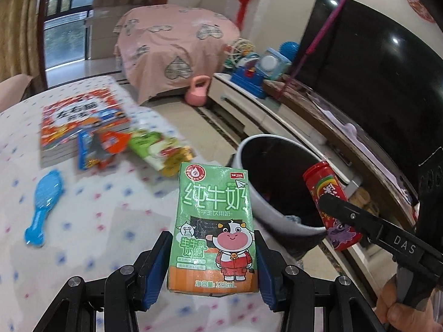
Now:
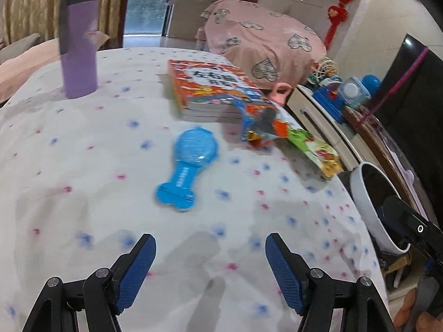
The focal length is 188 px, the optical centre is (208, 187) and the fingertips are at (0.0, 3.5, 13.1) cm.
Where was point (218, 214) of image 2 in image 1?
[61, 244]
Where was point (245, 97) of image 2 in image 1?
[96, 122]
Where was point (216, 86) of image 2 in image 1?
[72, 122]
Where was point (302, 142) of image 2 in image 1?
[147, 146]
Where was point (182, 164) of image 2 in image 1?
[37, 209]
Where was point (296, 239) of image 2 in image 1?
[133, 252]
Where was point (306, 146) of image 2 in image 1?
[147, 151]
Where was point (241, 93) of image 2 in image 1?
[95, 118]
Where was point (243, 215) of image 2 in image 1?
[81, 240]
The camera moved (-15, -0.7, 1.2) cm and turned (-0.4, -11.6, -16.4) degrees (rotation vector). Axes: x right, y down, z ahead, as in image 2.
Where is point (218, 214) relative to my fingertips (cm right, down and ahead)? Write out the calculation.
Match in image 1: (61, 244)
Lens distortion: too large to triangulate
Depth ≈ 17.2 cm
Right of the camera = (x - centre x) × depth / focal length = (218 - 208) × 17.2 / 188 = 0.9 cm
Down from the camera = (y - centre y) × depth / focal length = (214 - 187) × 17.2 / 188 = 2.5 cm
From the fingertips = (right, down, depth) - fingertips = (0.9, 2.5, 17.2) - (0.0, 3.5, 13.1) = (0.9, -1.0, 4.1) cm
Between the fingers? no
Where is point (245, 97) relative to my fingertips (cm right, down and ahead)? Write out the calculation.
Match in image 1: (96, 122)
Lens distortion: too large to triangulate
Depth ≈ 27.0 cm
Right of the camera ≈ 5.8 cm
Down from the camera ≈ -14.3 cm
From the fingertips = (right, down, depth) - fingertips = (5.8, -14.3, 27.0) - (0.0, 3.5, 13.1) = (5.8, -17.8, 13.9) cm
Between the fingers? no
